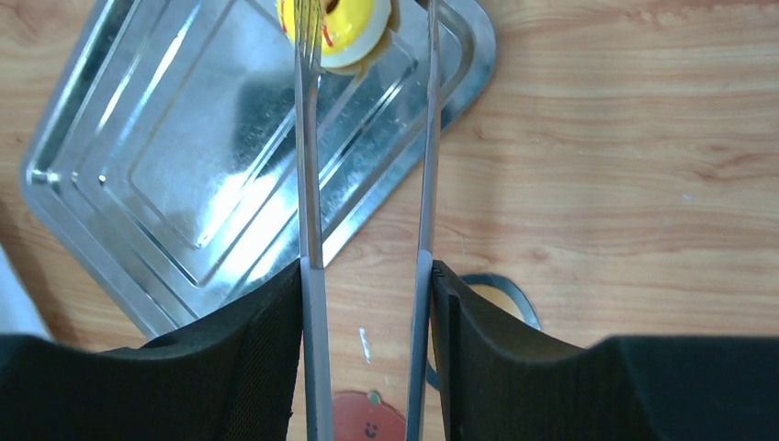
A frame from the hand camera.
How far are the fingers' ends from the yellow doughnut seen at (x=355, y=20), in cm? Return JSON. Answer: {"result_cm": 15}
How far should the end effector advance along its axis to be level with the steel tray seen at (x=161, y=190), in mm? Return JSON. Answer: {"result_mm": 137}
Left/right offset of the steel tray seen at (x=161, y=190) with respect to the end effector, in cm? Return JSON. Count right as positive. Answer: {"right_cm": -17}
